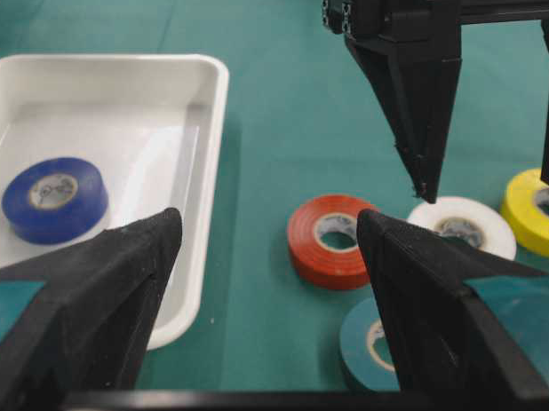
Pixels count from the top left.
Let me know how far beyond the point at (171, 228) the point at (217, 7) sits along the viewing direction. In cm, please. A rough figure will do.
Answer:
49
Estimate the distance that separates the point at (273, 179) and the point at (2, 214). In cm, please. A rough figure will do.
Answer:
22
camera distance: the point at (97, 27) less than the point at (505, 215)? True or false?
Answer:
false
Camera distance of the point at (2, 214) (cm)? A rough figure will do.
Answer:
44
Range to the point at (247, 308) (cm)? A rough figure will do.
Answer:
39
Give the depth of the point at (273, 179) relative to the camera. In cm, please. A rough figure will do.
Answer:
47
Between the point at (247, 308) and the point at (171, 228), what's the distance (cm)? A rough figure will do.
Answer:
24
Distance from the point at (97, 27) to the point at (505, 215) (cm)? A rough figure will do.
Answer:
47
